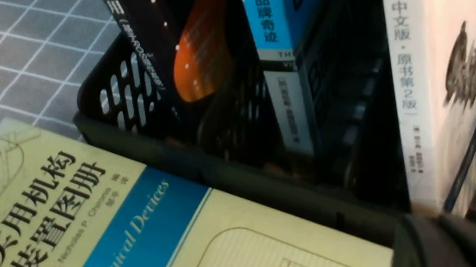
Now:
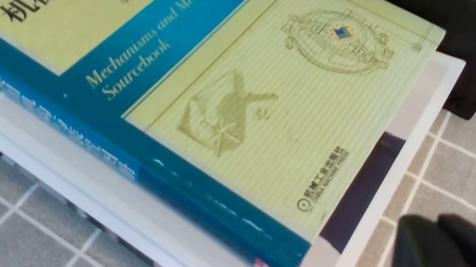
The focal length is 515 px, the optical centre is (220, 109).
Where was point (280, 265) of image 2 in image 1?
out of view
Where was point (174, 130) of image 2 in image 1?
out of view
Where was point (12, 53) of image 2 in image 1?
out of view
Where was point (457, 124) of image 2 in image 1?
out of view
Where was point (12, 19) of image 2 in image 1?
out of view
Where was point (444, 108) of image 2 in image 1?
out of view
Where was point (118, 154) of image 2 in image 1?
out of view
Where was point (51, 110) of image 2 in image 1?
out of view
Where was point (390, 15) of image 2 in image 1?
[339, 252]
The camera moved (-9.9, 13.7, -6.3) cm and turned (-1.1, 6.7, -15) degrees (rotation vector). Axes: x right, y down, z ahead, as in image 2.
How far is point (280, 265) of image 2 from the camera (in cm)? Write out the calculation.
Match in image 1: out of view, so can't triangulate
Estimated depth: about 23.0 cm
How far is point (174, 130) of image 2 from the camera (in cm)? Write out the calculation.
Match in image 1: out of view, so can't triangulate
Estimated depth: about 26.0 cm
